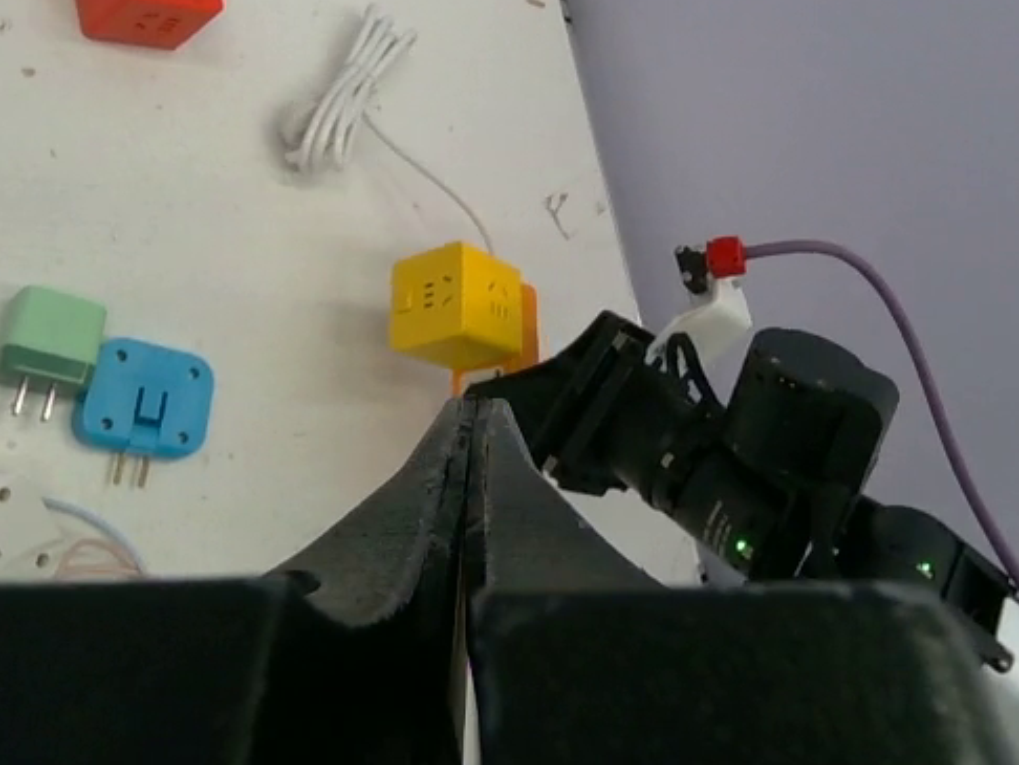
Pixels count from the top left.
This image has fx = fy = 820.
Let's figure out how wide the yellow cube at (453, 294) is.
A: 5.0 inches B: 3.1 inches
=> B
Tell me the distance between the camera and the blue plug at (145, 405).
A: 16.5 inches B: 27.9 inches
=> A
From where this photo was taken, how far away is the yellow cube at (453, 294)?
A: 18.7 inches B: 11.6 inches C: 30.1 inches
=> A
